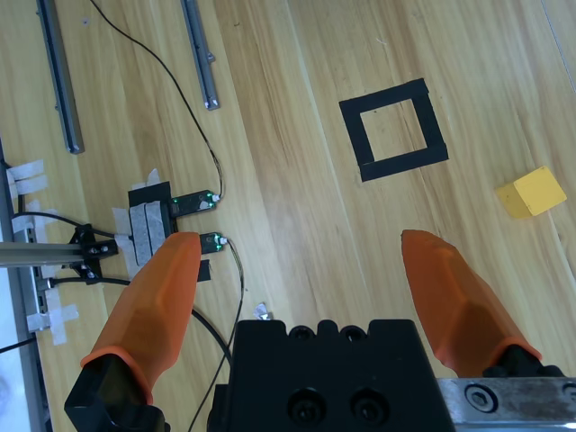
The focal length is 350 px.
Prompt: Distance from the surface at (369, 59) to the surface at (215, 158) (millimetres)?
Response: About 222 millimetres.

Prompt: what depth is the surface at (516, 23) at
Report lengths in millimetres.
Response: About 409 millimetres.

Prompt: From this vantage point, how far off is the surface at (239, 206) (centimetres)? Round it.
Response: About 43 centimetres.

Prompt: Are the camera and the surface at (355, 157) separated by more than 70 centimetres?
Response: No.

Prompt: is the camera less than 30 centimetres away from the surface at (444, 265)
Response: Yes.

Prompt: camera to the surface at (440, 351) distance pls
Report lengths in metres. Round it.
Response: About 0.11 metres.

